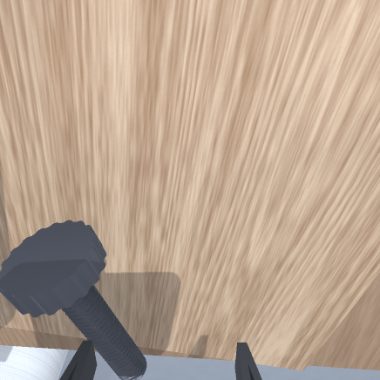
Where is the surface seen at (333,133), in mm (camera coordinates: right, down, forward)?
(45, -18, 110)

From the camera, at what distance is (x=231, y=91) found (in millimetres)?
105

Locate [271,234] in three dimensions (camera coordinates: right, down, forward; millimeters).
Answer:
(32, 18, 138)

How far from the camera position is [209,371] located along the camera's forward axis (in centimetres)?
148.4

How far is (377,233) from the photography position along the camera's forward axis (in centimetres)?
13.3

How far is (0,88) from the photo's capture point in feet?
0.358

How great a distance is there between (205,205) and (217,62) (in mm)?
53

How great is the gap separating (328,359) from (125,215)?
0.477ft

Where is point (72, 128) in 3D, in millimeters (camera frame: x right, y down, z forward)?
(-39, -20, 116)

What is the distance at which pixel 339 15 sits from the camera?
9.1cm

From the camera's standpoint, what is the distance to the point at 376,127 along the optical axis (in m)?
0.108

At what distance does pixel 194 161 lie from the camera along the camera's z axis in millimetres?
120

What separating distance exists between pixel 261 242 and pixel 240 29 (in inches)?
3.18

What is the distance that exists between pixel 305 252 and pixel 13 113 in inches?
4.75

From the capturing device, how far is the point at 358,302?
6.30 inches

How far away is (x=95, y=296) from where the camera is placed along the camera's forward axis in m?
0.140

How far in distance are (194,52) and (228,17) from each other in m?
0.013
